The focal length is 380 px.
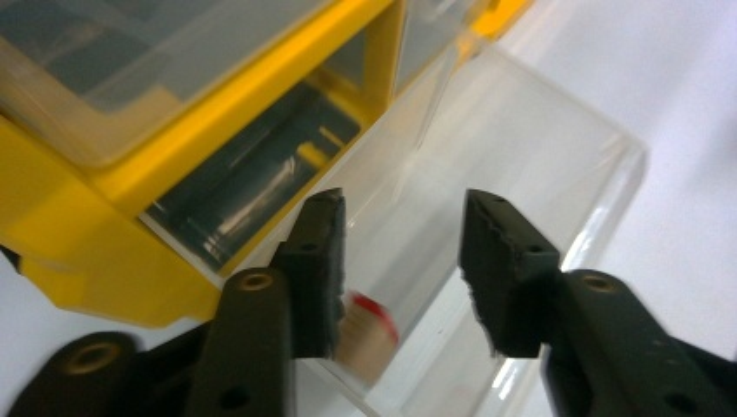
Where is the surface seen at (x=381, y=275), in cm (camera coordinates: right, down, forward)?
(0.7, 3.5, 20.1)

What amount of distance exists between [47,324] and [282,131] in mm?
148

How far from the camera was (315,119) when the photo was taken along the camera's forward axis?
8.34 inches

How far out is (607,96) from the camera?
26.3 centimetres

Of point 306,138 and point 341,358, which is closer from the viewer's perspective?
point 341,358

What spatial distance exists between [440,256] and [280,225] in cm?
8.8

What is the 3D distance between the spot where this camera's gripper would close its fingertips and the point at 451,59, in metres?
0.071

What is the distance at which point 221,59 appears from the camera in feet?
0.300

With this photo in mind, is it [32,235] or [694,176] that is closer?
[32,235]

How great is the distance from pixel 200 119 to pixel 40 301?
0.538 feet

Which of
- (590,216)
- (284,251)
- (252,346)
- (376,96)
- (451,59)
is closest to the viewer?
(252,346)

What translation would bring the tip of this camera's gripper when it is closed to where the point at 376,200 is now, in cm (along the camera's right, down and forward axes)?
(-0.5, -1.2, 10.4)

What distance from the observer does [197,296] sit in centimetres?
13.6

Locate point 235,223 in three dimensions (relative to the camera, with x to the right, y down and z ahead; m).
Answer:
(-0.065, 0.007, 0.186)

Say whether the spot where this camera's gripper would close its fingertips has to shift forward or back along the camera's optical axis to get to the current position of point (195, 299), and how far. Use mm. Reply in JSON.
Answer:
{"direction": "forward", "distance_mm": 23}

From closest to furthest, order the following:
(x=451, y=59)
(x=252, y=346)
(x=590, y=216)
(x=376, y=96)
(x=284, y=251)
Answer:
1. (x=252, y=346)
2. (x=284, y=251)
3. (x=451, y=59)
4. (x=376, y=96)
5. (x=590, y=216)

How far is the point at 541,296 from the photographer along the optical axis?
77mm

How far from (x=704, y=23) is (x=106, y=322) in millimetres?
460

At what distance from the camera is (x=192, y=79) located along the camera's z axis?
88 mm

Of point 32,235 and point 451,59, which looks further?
point 451,59

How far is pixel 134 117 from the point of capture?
81mm

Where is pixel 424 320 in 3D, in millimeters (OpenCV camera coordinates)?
(29, 57, 194)

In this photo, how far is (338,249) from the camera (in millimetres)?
91

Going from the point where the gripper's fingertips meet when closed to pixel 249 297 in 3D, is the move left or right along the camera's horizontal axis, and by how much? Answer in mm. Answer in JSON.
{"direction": "left", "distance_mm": 31}

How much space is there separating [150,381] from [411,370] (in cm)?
14.5

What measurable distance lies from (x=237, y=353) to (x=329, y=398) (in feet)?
0.460

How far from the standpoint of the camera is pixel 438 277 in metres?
0.204
